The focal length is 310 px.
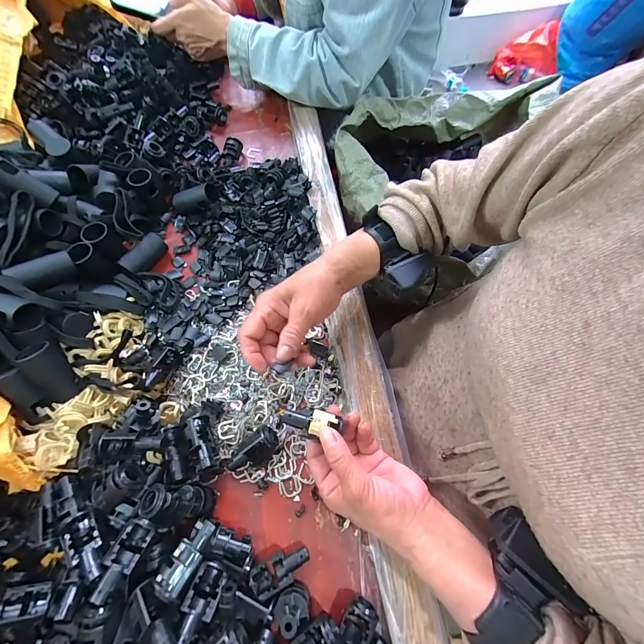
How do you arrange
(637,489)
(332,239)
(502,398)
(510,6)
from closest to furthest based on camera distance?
(637,489) → (502,398) → (332,239) → (510,6)

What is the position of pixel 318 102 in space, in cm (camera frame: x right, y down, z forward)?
(-0.7, -36.8, 51.5)

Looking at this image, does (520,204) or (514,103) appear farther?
(514,103)

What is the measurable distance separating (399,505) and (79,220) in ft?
1.550

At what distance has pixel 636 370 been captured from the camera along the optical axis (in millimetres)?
160

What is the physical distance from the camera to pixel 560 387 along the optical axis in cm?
18.7

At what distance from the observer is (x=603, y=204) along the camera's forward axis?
0.591ft

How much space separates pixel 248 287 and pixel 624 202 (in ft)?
1.132

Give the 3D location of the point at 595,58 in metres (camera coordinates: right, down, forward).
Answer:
(1.122, -1.083, 1.258)

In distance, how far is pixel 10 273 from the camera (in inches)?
12.89

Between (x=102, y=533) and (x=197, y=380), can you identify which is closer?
(x=102, y=533)

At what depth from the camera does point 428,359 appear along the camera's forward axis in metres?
0.341

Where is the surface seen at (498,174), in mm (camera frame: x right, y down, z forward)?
(146, -122, 254)

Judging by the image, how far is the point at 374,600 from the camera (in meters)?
0.269

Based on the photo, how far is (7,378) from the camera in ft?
0.984

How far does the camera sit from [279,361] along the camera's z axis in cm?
27.3

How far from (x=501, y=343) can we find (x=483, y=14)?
1906 millimetres

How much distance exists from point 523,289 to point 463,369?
10.1cm

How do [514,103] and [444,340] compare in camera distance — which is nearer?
[444,340]

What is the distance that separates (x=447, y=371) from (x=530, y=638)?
0.630ft

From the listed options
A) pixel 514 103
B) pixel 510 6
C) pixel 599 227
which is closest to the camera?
pixel 599 227

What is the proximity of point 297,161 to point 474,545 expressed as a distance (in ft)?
1.682

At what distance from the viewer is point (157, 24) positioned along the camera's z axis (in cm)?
49.5
